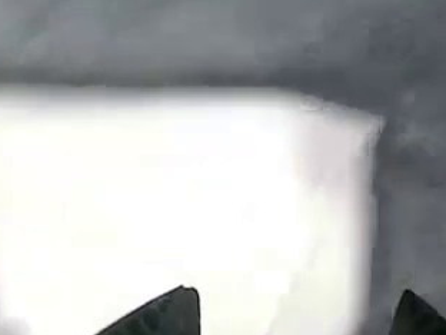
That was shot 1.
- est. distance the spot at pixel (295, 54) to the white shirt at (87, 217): 2.8 inches
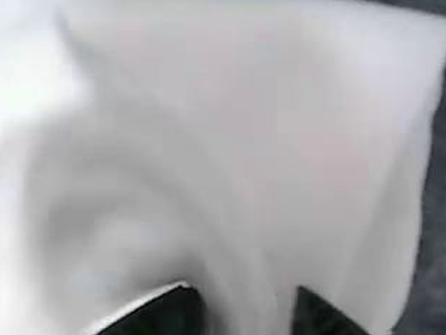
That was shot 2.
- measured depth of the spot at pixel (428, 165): 5.2 inches
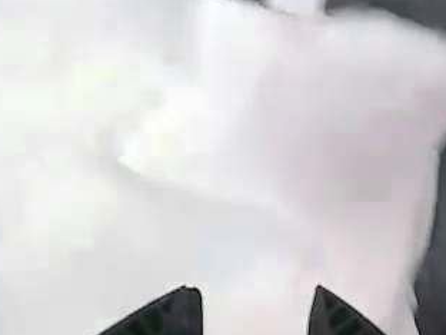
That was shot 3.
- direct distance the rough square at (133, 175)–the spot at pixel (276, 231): 1.9 inches
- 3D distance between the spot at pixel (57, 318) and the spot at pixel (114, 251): 1.2 inches
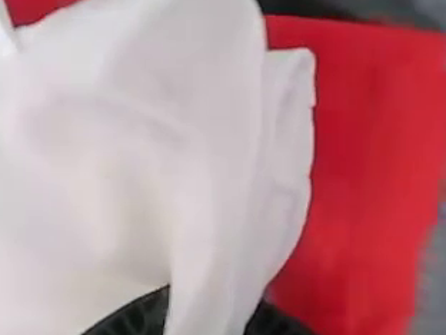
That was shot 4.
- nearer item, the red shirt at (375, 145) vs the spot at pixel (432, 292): the red shirt at (375, 145)
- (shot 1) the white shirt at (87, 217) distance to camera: 7.1 inches
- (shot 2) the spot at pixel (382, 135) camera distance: 4.9 inches
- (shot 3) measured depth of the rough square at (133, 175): 8.0 inches
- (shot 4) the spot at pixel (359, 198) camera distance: 6.3 inches
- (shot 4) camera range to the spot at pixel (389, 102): 6.3 inches
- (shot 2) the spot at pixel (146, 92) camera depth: 4.8 inches
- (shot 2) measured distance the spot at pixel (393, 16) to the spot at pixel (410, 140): 0.9 inches
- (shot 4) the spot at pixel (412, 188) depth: 6.3 inches
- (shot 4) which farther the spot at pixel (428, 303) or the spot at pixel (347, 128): the spot at pixel (428, 303)
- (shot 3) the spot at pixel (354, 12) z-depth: 7.8 inches
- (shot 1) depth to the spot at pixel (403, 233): 7.0 inches
